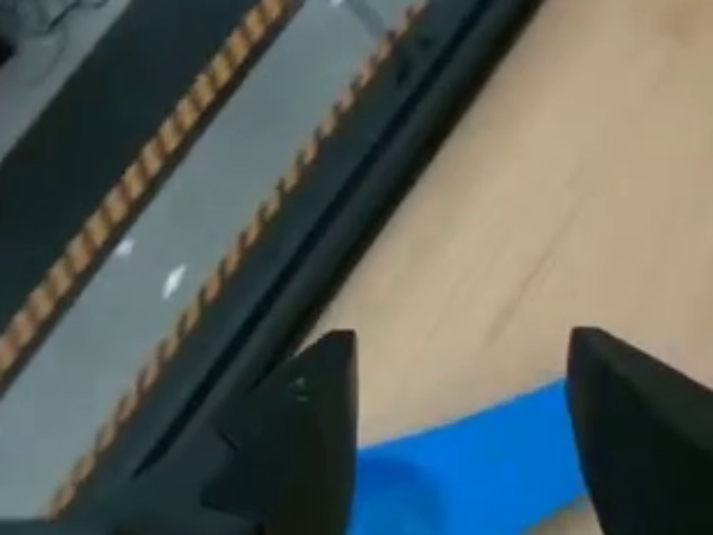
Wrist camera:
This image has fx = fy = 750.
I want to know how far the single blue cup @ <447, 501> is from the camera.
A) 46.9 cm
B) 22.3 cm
B
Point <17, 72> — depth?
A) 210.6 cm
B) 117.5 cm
A
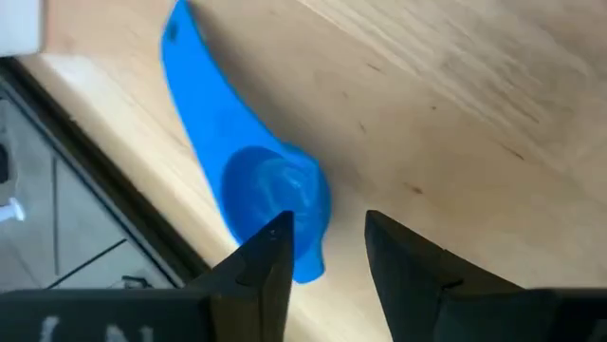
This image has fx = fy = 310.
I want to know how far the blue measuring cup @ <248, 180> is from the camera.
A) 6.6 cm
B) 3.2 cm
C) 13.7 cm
C
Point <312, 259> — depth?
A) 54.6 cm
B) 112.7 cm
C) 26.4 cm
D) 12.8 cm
D
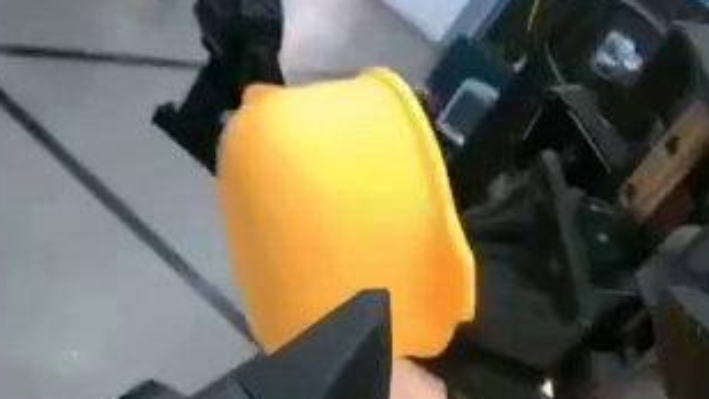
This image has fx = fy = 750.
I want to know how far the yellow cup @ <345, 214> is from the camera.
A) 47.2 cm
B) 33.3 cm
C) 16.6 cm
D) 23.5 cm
C
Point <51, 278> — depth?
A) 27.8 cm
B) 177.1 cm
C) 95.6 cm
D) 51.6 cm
B
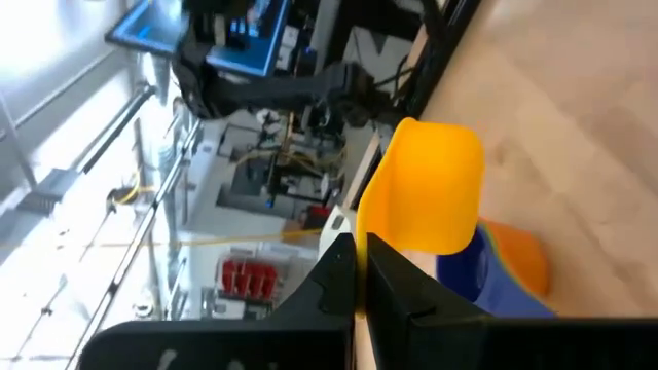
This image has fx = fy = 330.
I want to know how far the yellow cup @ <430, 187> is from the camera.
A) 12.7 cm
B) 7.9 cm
A
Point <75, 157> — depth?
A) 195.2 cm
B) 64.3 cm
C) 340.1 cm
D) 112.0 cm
C
